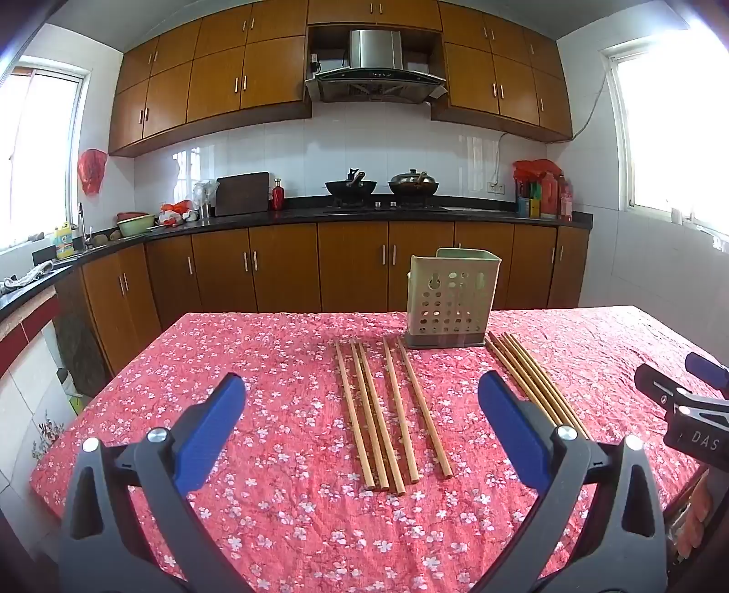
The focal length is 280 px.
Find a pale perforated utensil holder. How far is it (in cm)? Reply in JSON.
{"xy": [451, 287], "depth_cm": 38.8}
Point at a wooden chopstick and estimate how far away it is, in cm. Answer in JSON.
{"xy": [413, 377], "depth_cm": 34.8}
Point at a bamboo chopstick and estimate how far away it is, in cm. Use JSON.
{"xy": [355, 357], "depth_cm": 39.6}
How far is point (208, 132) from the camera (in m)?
1.63
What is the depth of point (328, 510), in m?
0.18
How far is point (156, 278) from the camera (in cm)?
144.9
